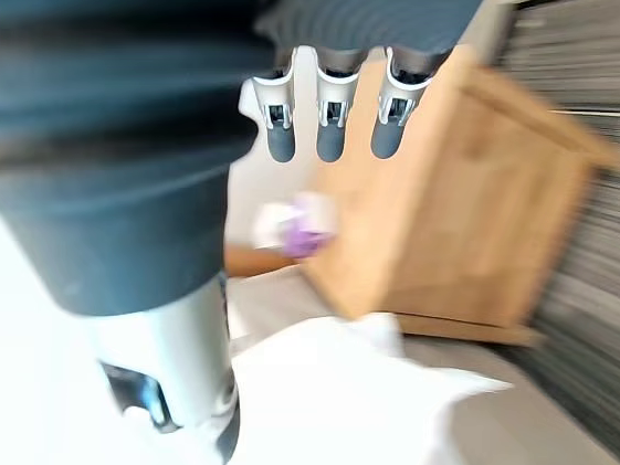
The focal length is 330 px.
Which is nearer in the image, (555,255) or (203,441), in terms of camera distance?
(203,441)

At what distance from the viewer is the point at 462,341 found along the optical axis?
603mm

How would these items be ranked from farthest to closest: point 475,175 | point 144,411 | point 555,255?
point 555,255
point 475,175
point 144,411

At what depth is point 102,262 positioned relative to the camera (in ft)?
0.199

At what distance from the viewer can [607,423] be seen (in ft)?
1.738

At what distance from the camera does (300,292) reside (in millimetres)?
603

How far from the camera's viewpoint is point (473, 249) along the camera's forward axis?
510 mm

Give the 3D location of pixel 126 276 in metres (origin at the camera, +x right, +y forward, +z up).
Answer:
(-0.035, 0.063, -0.008)

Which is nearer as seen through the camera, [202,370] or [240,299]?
[202,370]

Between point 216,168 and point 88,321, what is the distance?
45 mm

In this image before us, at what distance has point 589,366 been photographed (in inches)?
22.36

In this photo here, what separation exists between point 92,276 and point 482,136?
46.9cm

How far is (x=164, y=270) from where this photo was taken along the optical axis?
0.215 ft

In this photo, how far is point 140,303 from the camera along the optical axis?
68 millimetres

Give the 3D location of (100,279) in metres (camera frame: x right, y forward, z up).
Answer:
(-0.040, 0.063, -0.009)

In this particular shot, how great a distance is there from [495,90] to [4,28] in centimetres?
47.0

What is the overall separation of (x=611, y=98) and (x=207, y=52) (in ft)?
2.646

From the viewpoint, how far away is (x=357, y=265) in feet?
1.693

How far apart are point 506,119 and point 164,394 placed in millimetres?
494

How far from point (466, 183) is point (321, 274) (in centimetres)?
29.0

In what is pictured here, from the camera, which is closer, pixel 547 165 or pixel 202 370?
pixel 202 370

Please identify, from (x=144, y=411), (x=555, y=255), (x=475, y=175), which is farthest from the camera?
(x=555, y=255)

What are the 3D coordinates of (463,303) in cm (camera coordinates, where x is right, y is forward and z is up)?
(25.2, 54.8, -11.6)
